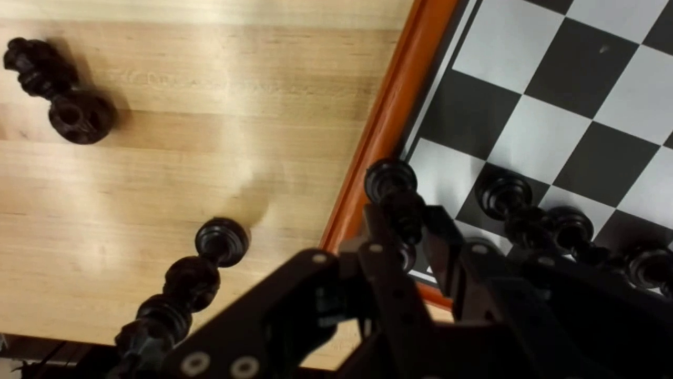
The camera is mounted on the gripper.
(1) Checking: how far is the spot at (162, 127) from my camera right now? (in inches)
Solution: About 9.8 in.
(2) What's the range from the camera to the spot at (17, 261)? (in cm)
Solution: Maybe 30.5 cm.
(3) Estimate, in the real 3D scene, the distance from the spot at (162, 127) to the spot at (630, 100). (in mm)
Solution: Roughly 266 mm in a straight line.
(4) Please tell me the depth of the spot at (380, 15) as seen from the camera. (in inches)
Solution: Around 8.3 in.
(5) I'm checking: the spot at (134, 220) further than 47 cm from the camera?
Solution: No
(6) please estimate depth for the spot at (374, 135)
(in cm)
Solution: The camera is 21.9 cm from the spot at (374, 135).
